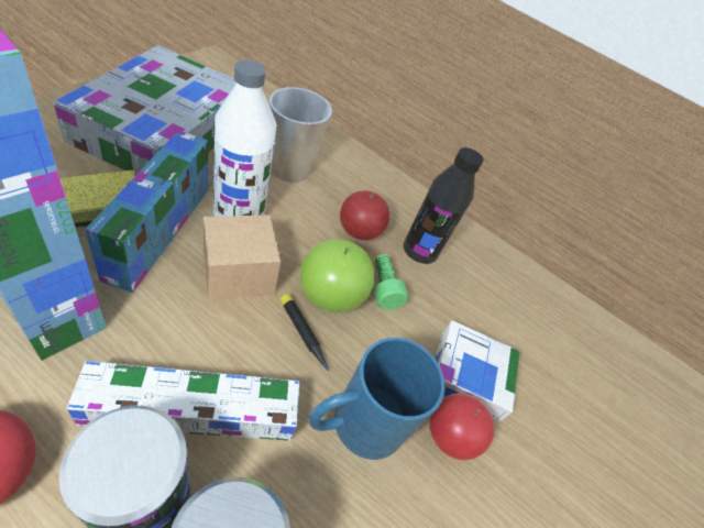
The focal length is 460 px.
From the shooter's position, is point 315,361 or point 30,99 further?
point 315,361

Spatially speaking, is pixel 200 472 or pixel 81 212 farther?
pixel 81 212

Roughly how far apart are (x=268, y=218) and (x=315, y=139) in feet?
0.49

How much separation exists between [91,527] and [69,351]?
0.20m

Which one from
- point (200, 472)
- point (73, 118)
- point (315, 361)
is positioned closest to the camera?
point (200, 472)

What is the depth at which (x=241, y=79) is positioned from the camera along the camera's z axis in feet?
1.46

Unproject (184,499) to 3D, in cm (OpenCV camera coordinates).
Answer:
(-12.5, 17.6, 34.2)

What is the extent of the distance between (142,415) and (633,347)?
1.979ft

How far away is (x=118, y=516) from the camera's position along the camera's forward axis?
0.27 metres

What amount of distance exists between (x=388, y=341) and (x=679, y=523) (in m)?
0.37

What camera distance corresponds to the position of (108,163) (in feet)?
1.97

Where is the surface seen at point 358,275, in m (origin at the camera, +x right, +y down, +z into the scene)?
(0.006, 0.012, 0.488)

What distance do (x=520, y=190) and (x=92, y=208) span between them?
2.11 meters

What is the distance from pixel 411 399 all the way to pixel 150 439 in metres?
0.24

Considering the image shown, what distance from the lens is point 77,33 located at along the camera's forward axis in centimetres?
221.9

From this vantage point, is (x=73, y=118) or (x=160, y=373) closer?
(x=160, y=373)

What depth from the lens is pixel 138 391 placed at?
1.279 ft

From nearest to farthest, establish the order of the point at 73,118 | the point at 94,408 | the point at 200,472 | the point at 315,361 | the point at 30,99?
the point at 30,99
the point at 94,408
the point at 200,472
the point at 315,361
the point at 73,118

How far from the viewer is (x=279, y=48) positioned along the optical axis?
8.517 feet

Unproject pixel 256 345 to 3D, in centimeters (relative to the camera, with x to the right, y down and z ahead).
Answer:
(-10.1, 8.7, 48.6)

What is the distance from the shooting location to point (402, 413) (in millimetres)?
473

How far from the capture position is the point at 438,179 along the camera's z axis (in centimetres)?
54.5

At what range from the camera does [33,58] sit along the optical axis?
6.620ft
